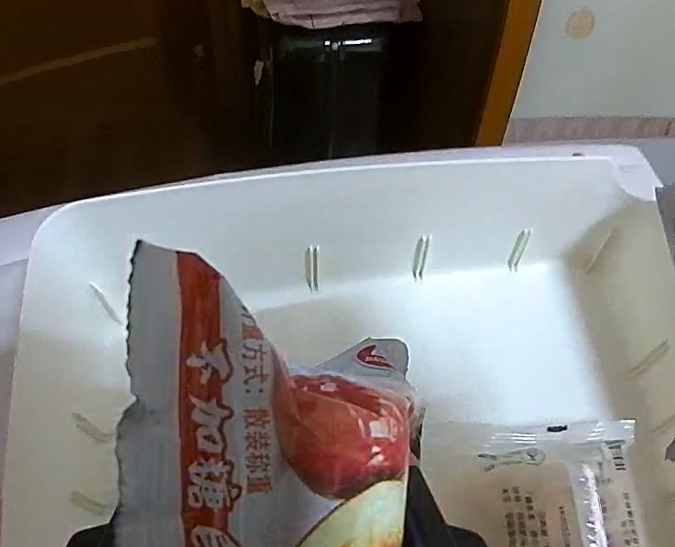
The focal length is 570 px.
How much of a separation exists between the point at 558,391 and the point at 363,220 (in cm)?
14.1

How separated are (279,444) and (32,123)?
155.2 cm

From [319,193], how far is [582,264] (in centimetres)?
17.4

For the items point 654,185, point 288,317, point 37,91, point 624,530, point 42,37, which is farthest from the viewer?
point 37,91

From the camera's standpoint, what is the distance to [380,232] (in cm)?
28.9

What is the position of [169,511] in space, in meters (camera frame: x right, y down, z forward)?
(-0.022, 0.032, 0.068)

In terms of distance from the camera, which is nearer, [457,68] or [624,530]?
[624,530]

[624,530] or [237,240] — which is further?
[237,240]

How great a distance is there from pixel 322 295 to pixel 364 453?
22.8 cm

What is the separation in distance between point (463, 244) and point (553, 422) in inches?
4.23

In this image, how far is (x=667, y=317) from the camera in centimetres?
26.3

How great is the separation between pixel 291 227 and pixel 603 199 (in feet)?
0.567

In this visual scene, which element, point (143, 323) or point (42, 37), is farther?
point (42, 37)

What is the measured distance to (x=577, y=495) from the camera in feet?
0.700

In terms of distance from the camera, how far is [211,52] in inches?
52.04

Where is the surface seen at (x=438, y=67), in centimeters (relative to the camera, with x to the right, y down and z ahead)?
(17.7, -35.4, 91.3)

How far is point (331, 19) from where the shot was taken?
88.7cm

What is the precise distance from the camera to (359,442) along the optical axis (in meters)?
0.085

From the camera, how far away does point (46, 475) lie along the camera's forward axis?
0.632 ft

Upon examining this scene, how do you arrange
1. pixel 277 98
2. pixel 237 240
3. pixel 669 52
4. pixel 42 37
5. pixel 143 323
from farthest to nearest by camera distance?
pixel 42 37 > pixel 277 98 > pixel 669 52 > pixel 237 240 > pixel 143 323

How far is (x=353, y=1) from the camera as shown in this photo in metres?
0.886

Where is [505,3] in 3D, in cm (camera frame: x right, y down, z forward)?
(22.7, -35.9, 66.3)

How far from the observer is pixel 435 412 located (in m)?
0.279
